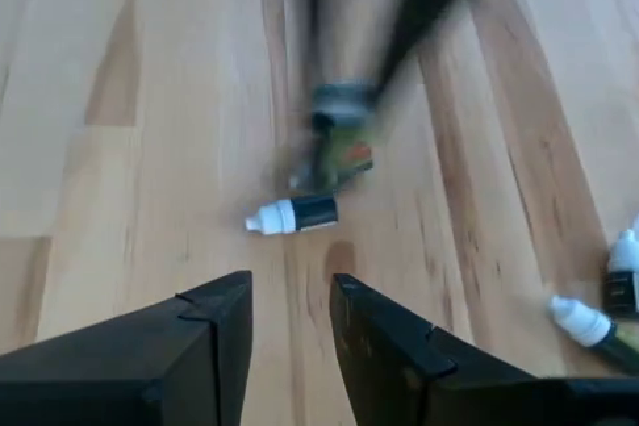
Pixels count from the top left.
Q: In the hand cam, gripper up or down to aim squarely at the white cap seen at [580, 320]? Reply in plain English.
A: Head down to aim at the white cap seen at [580, 320].
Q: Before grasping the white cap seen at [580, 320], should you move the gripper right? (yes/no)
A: yes
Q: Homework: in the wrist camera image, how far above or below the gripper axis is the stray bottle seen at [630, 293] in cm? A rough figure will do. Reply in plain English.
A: 5 cm down relative to the gripper axis.
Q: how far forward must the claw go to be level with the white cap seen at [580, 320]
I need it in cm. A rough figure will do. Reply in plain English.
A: 8 cm from the fingertips.
